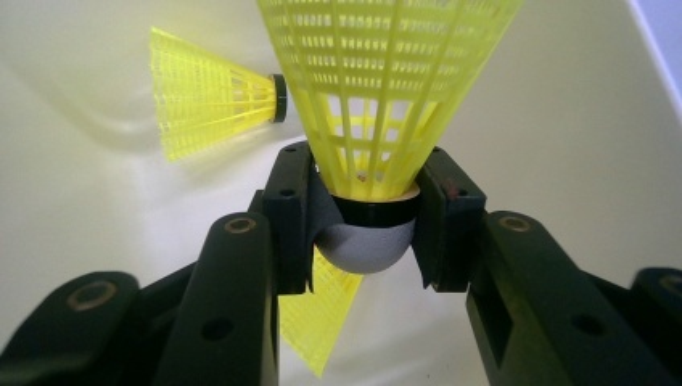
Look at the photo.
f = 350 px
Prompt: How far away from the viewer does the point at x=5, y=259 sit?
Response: 18.9 cm

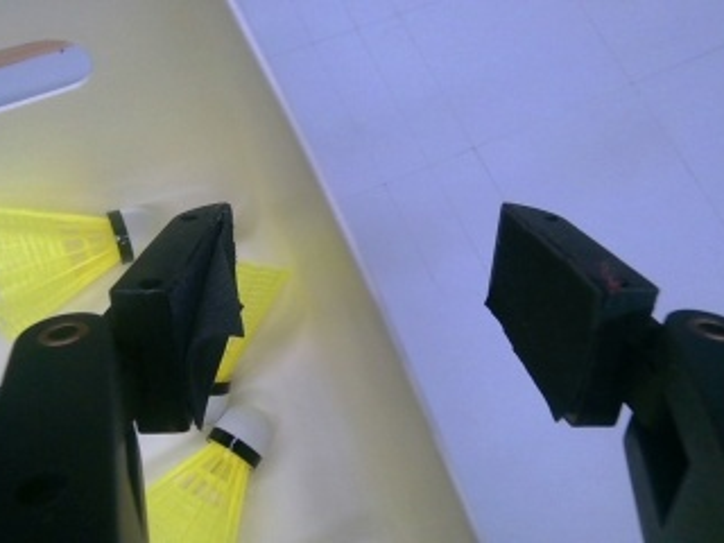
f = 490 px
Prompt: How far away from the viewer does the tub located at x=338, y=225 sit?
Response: 27.6 cm

